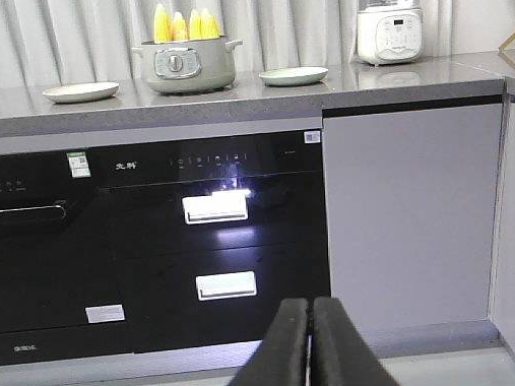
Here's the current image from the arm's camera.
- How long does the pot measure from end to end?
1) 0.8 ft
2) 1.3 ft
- 1) 0.8 ft
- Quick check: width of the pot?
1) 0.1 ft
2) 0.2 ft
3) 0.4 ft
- 3) 0.4 ft
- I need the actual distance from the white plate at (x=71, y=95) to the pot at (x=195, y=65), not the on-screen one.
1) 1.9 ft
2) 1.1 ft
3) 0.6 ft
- 2) 1.1 ft
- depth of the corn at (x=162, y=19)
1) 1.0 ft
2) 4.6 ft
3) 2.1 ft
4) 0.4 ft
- 2) 4.6 ft
